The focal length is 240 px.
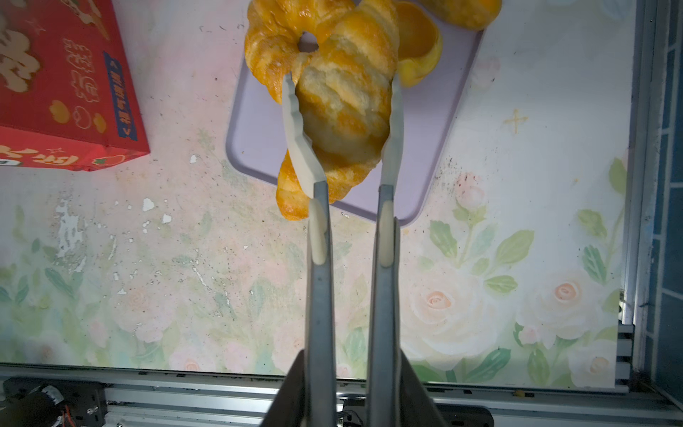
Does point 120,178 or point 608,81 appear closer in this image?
point 608,81

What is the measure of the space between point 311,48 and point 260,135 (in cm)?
12.0

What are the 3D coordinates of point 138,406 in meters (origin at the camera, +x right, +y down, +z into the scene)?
(-0.356, 0.288, 0.406)

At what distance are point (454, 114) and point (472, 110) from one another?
0.03m

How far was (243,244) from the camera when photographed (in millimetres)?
345

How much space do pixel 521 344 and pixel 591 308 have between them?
0.09 meters

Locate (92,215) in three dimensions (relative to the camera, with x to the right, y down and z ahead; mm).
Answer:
(-396, -13, 373)

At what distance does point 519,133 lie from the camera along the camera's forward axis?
11.16 inches

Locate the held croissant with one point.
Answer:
(345, 110)

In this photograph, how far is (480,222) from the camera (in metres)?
0.30

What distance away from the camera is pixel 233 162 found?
0.33 metres

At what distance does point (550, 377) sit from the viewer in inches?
12.18

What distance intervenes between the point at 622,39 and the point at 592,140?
10.0 cm

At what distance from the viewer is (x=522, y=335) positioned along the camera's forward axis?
0.31m

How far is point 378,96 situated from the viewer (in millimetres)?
141

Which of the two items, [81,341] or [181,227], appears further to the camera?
[81,341]

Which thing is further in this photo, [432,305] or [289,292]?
[289,292]

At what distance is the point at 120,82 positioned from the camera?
0.32m
